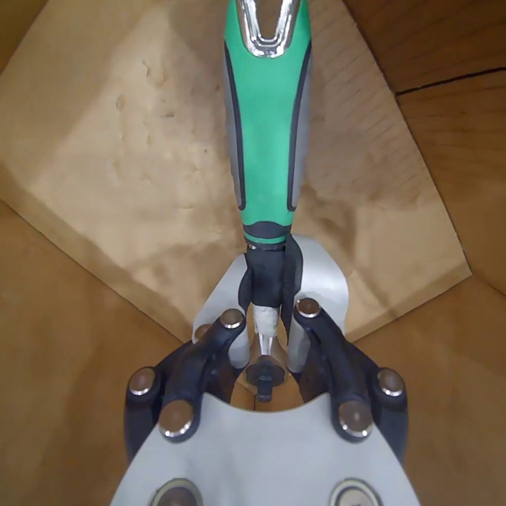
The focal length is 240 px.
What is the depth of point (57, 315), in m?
0.133
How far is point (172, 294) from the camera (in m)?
0.178
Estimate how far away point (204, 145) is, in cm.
13.6
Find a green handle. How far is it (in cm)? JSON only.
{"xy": [267, 76], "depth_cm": 6.9}
